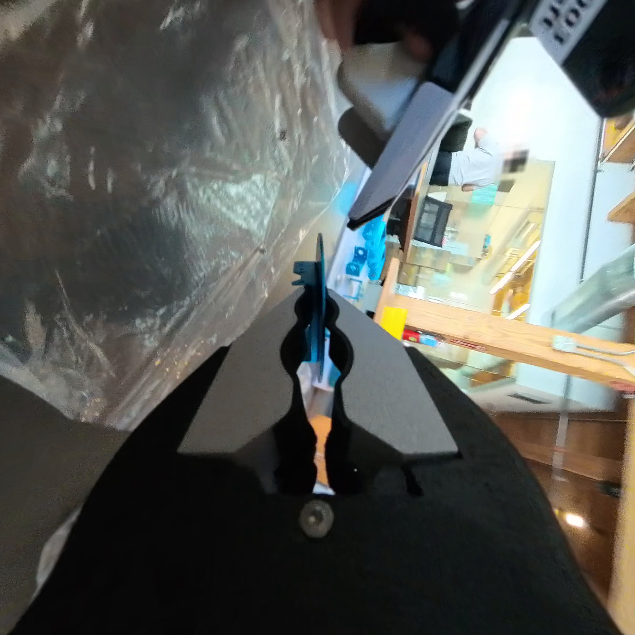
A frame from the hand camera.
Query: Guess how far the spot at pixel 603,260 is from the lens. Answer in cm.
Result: 379.1 centimetres
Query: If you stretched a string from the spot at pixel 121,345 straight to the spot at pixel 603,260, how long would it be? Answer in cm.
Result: 543.5 centimetres
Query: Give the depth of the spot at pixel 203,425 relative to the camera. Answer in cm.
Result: 7.0 centimetres
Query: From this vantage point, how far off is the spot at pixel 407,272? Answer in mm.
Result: 4458 millimetres
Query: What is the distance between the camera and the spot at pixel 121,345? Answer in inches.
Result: 5.0 inches
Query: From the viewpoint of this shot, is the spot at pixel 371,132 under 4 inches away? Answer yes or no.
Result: No
